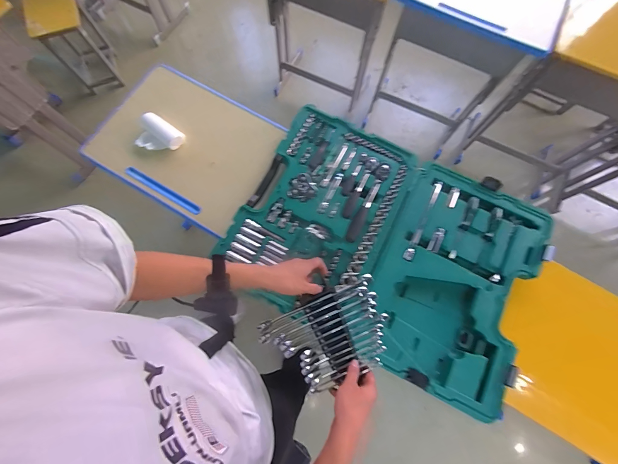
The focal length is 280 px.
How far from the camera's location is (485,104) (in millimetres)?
1655

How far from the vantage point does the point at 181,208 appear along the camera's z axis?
0.80 m

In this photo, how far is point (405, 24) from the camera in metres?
1.16

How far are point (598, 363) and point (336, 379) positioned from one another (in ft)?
2.82

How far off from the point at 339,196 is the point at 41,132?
1.41m

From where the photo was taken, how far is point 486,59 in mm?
1160

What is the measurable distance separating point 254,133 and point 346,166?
30.4 centimetres

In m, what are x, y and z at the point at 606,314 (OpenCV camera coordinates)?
(0.910, 0.251, 0.861)

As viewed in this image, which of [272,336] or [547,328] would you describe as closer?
[272,336]

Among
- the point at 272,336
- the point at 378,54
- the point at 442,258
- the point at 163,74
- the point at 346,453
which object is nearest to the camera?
the point at 346,453

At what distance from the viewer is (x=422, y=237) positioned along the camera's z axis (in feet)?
2.43

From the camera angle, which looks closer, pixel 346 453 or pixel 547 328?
pixel 346 453

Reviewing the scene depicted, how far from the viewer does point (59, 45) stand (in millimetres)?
1596

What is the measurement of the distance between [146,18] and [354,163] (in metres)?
1.91

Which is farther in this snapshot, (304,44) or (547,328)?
(304,44)

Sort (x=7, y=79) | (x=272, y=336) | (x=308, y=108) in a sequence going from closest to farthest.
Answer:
1. (x=272, y=336)
2. (x=308, y=108)
3. (x=7, y=79)

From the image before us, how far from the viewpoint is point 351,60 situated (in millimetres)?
1865

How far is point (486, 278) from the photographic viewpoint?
28.50 inches

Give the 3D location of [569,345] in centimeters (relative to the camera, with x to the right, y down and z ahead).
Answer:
(82.3, 35.9, 88.9)

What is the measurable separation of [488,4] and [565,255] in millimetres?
1411

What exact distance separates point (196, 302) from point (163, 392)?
8.52 inches

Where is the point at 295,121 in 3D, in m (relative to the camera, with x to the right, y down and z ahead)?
(-0.037, -0.317, 0.805)

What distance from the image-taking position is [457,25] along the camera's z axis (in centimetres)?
108.9
